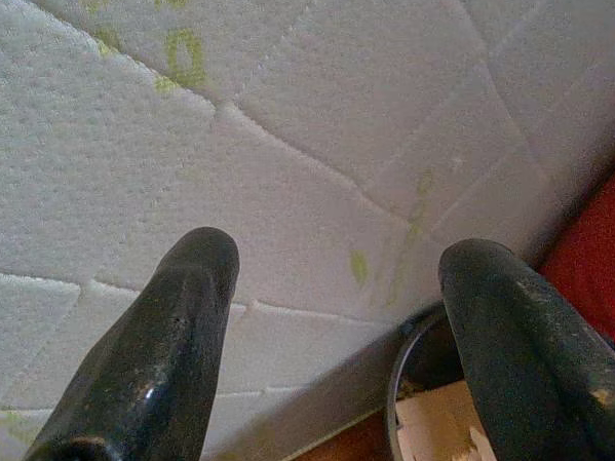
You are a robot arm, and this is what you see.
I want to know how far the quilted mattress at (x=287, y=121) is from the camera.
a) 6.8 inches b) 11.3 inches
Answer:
a) 6.8 inches
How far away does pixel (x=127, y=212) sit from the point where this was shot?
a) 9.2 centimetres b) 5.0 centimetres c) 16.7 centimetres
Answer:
c) 16.7 centimetres
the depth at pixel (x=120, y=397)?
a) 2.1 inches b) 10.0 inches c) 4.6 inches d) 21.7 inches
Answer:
a) 2.1 inches
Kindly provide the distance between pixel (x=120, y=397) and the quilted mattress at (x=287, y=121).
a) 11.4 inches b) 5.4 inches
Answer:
b) 5.4 inches
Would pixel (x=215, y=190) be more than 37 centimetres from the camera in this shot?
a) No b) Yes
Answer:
a) No
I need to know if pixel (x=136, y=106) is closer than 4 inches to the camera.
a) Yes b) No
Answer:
b) No
